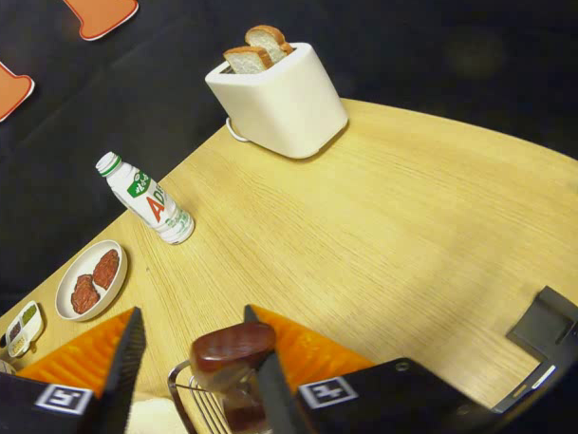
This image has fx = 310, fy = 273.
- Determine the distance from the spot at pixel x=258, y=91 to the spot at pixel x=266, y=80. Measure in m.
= 0.021
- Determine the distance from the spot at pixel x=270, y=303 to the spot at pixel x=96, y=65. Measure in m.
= 0.680
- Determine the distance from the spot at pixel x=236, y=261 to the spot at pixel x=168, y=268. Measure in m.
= 0.127
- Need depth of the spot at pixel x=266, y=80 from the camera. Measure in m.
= 0.344
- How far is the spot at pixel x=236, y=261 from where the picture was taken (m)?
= 0.385
